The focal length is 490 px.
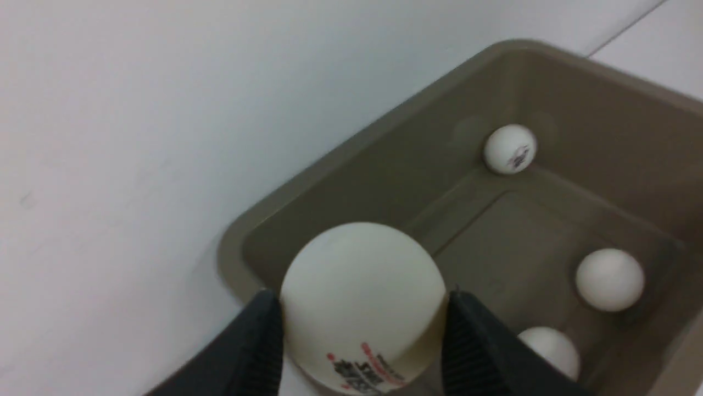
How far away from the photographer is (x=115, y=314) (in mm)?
288

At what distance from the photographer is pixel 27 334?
253 millimetres

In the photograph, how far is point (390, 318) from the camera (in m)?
0.104

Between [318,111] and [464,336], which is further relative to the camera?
[318,111]

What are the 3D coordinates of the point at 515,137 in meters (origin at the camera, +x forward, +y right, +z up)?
(0.412, 0.134, 0.056)

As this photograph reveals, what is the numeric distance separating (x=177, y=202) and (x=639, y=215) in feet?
1.099

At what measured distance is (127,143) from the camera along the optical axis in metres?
0.230

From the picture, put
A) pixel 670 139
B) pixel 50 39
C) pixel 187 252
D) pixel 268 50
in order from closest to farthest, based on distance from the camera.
pixel 50 39 < pixel 268 50 < pixel 187 252 < pixel 670 139

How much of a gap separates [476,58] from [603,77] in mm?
99

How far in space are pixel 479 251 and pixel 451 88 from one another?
120 mm

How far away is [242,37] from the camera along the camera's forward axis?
0.239 meters

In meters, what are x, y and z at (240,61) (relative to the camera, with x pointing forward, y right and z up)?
(0.246, -0.056, 0.071)

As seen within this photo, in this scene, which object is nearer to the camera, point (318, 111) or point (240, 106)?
point (240, 106)

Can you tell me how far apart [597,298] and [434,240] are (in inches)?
4.51

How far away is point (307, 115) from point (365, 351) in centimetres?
21.9

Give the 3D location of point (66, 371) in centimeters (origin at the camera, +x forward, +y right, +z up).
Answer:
(28.6, -16.5, -9.6)

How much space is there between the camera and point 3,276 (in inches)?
8.87

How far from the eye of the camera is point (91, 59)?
0.643 feet

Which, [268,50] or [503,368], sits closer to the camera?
[503,368]

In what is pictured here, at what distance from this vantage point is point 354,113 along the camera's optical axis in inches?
13.05

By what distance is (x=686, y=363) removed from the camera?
0.217 meters

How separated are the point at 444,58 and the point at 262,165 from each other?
161 millimetres

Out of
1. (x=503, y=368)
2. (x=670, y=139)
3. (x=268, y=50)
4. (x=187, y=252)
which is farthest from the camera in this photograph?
(x=670, y=139)
